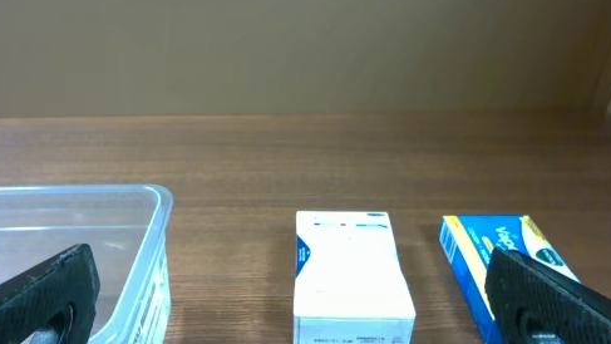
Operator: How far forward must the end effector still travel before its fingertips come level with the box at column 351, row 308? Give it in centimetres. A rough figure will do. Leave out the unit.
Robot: 12
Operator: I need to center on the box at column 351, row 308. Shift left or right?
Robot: right
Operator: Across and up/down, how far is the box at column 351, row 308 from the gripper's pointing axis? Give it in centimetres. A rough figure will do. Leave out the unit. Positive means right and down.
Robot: [3, 15]
